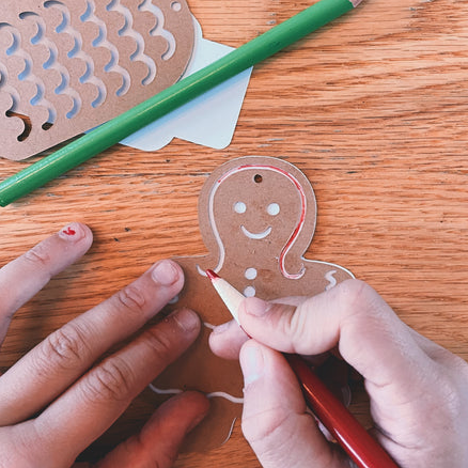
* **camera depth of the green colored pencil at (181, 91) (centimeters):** 30
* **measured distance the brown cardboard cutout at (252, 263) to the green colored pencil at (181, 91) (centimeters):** 7
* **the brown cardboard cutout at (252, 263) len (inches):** 5
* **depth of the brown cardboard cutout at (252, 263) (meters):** 0.30
